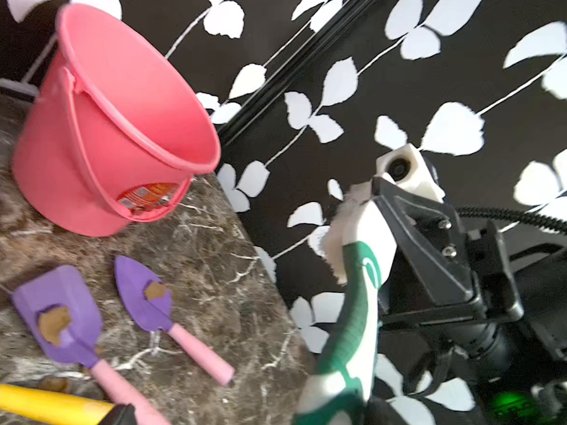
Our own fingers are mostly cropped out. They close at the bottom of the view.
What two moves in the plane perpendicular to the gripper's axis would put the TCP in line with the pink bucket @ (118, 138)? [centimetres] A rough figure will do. 12 centimetres to the left, 3 centimetres up
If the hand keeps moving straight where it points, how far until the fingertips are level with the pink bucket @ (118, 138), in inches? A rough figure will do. 9 inches
